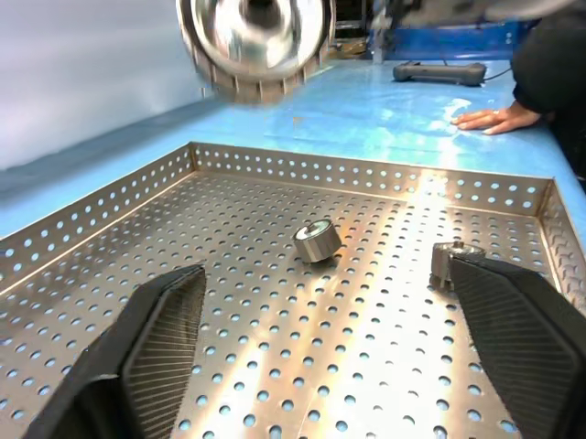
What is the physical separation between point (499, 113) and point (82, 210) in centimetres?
60.2

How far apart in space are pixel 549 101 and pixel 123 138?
0.673 meters

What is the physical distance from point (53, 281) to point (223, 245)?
0.450ft

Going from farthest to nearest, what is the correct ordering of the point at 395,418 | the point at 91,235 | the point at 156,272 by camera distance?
the point at 91,235 > the point at 156,272 > the point at 395,418

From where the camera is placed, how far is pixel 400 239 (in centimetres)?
31.3

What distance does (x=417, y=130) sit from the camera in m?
0.580

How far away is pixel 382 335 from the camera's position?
0.731ft

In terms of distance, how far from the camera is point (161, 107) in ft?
2.485

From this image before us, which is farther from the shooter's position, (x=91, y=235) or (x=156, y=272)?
(x=91, y=235)

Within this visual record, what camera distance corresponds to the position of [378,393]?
0.189 metres

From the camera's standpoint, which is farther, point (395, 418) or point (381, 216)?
point (381, 216)

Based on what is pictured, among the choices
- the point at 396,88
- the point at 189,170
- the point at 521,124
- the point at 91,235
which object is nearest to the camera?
the point at 91,235

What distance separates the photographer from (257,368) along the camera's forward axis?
0.680 ft

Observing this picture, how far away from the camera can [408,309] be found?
9.42 inches

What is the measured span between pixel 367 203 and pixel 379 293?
5.24 inches

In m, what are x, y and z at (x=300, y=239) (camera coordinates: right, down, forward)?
(0.006, 0.013, 0.278)

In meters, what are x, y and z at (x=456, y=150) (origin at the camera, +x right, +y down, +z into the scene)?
(0.226, -0.100, 0.498)

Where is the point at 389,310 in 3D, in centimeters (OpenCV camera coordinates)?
(6.4, 5.9, 24.0)

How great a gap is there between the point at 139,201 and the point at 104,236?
2.48 inches

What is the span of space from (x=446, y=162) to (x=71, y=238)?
0.432 metres

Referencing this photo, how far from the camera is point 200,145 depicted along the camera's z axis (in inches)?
17.86

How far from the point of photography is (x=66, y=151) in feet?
1.887

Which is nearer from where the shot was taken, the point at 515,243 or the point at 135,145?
the point at 515,243
